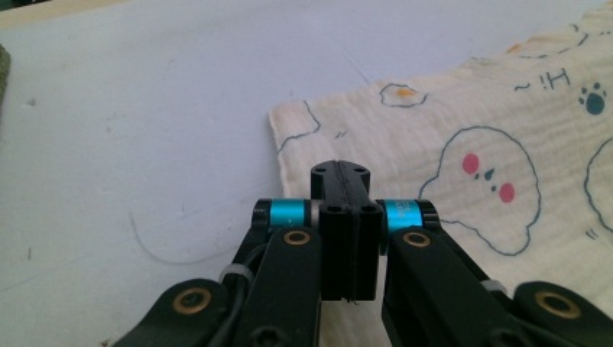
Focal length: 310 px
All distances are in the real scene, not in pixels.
Between pixel (411, 214) and pixel (96, 305), the distance is 12.4 cm.
Between pixel (206, 268) and pixel (537, 29), the distance is 26.8 cm.
Between pixel (472, 211) and pixel (226, 135), the distance is 12.3 cm.
The depth of pixel (226, 135) is 16.9 cm.
